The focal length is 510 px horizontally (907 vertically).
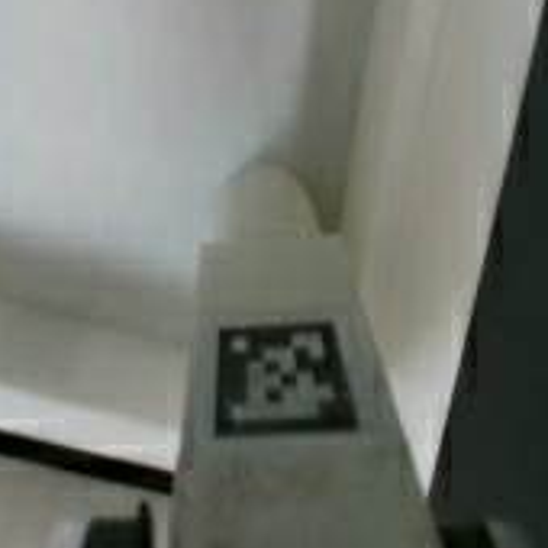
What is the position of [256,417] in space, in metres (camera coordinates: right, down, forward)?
(-0.003, 0.012, 0.073)

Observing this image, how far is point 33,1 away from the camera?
0.123 meters

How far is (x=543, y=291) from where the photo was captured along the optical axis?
15.6 cm

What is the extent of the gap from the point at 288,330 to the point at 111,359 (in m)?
0.070

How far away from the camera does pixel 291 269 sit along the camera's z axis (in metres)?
0.100

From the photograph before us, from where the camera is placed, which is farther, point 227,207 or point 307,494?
point 227,207

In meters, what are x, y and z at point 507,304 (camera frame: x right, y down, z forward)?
(0.069, 0.005, 0.156)

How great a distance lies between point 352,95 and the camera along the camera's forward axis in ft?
0.444

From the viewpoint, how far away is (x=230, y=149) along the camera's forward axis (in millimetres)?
136

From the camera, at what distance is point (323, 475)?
6.6cm

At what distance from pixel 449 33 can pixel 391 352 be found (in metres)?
0.042

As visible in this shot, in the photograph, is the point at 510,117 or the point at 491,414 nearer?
the point at 510,117

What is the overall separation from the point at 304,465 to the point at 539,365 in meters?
0.123

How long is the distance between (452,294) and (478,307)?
0.129 feet

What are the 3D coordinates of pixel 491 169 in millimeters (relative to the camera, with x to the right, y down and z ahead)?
(48, -13, 114)

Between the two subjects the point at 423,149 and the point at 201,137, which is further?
the point at 201,137

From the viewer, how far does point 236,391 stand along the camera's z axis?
7.7 cm

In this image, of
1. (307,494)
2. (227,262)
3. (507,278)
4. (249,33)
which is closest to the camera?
(307,494)

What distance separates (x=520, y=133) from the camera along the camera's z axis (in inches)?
5.68

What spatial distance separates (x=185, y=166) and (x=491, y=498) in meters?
0.117

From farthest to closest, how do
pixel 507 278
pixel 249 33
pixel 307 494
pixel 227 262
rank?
pixel 507 278, pixel 249 33, pixel 227 262, pixel 307 494

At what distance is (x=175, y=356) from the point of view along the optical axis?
14.5 centimetres
